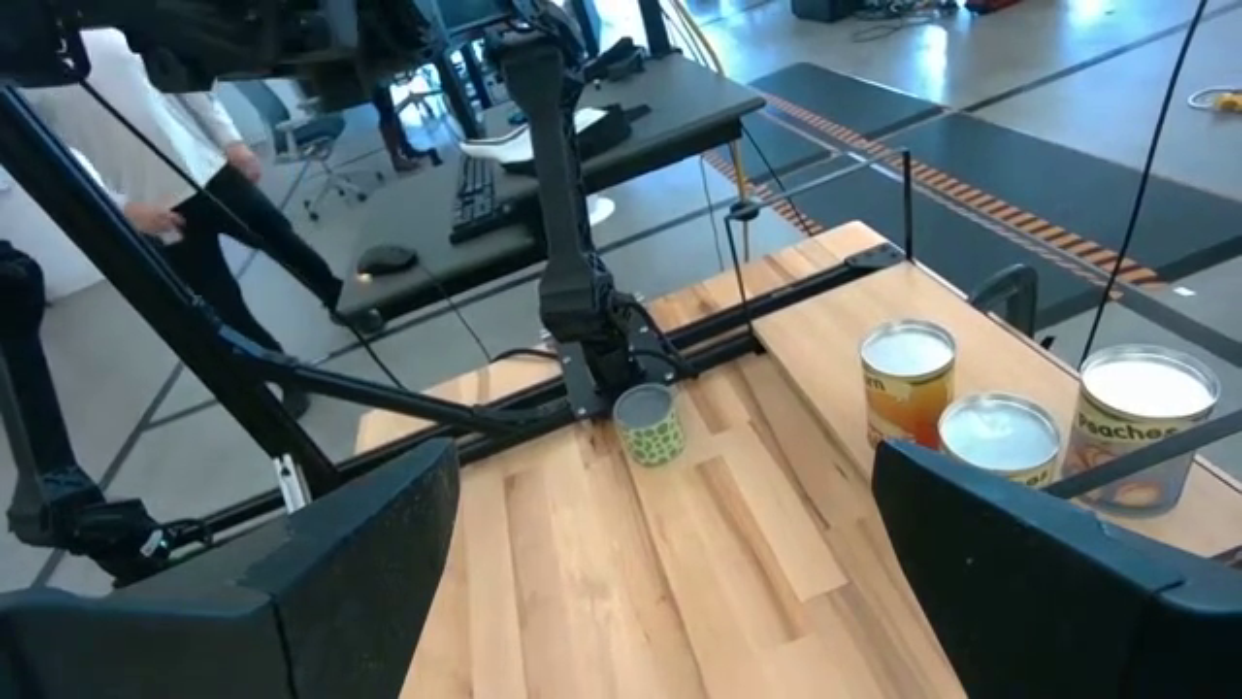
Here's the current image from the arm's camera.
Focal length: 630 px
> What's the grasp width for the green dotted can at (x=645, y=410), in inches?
Just about 2.4 inches.
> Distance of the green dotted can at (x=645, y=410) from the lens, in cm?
Approximately 64.4 centimeters.
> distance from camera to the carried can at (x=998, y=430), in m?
The camera is 0.402 meters from the carried can at (x=998, y=430).
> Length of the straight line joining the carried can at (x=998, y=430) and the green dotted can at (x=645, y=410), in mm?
The distance is about 324 millimeters.
